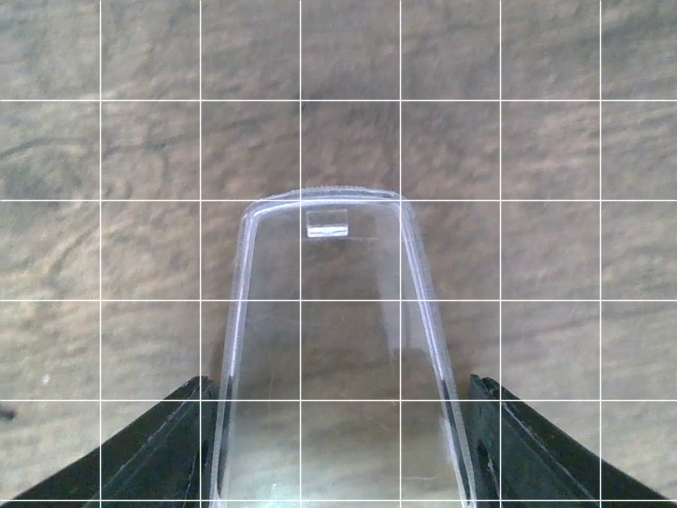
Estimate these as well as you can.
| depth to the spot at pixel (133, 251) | 10 cm. |
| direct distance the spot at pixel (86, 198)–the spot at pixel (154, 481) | 7 cm. |
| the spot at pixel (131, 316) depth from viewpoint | 10 cm. |
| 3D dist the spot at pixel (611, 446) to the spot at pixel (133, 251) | 12 cm. |
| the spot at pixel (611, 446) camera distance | 10 cm. |
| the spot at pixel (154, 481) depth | 6 cm. |
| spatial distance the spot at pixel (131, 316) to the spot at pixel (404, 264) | 7 cm. |
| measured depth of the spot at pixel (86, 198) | 10 cm. |
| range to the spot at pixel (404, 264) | 10 cm. |
